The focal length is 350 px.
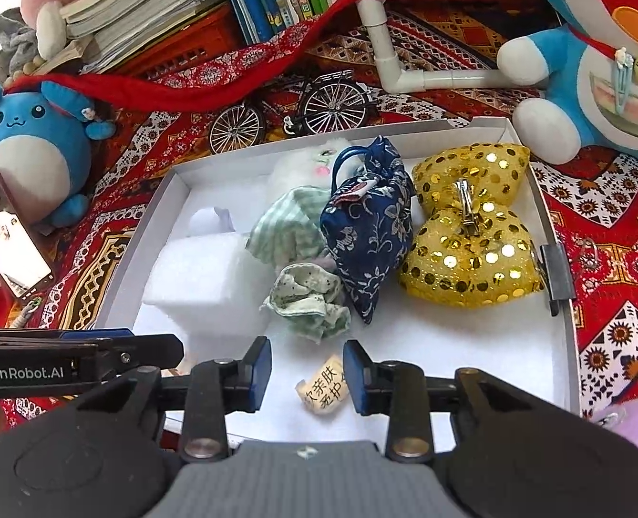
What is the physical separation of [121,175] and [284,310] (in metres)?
0.37

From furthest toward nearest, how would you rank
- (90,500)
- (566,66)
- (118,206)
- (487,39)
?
(118,206), (487,39), (566,66), (90,500)

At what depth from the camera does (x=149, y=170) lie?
40.6 cm

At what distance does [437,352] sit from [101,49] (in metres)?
0.46

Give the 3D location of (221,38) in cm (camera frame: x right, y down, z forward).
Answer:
(-10.2, -23.5, 31.5)

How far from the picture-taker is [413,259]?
0.19 metres

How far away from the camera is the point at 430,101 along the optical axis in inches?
12.50

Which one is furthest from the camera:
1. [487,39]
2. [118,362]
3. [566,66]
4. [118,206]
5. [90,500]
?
[118,206]

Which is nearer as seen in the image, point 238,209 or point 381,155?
point 381,155

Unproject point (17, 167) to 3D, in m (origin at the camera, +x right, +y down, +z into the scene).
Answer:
(-0.358, -0.110, 0.298)

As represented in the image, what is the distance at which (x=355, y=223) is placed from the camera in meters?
0.16

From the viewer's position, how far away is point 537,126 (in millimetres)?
210

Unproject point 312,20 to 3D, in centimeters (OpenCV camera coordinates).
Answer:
(-0.5, -25.0, 31.2)

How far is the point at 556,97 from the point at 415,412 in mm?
265

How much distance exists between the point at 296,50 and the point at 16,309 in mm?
460

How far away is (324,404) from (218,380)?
10.4 cm

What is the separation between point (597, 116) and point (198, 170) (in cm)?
34.2

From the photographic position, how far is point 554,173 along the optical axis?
0.731 feet

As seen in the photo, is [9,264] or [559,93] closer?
[559,93]

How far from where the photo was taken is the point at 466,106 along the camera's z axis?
29.8 cm

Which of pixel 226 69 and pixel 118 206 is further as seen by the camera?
pixel 118 206

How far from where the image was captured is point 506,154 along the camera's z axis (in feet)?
0.63

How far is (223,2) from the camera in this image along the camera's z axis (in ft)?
0.97
